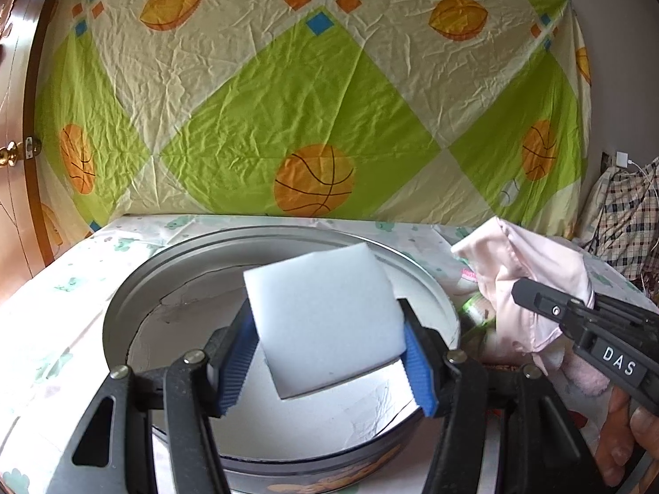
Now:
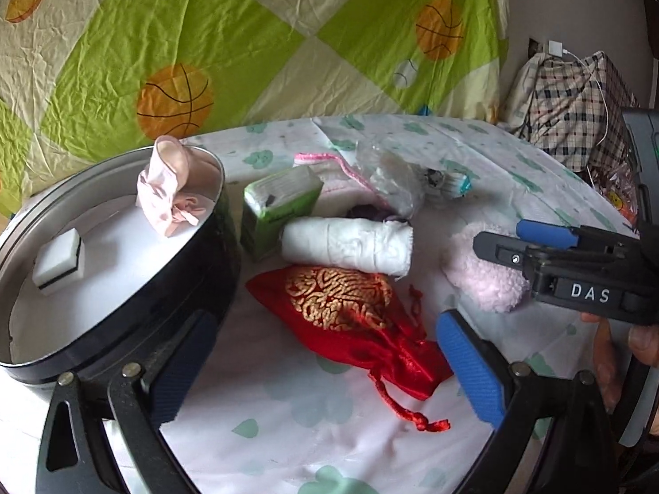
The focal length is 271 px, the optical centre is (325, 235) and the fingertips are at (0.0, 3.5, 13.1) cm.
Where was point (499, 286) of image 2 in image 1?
[598, 376]
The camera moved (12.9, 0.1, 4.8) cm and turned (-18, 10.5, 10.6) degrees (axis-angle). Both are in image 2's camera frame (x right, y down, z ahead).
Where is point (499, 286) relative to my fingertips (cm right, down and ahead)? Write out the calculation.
In image 1: (598, 376)
Lens distortion: too large to triangulate
Depth by eye ≈ 15.1 cm
Right of the camera ≈ 11.6 cm
Down from the camera ≈ 3.4 cm
From the fingertips = (right, down, depth) - fingertips = (11.6, 3.4, 15.1) - (0.0, 3.5, 13.1) = (11.6, -0.1, 2.0) cm
Between the fingers? no
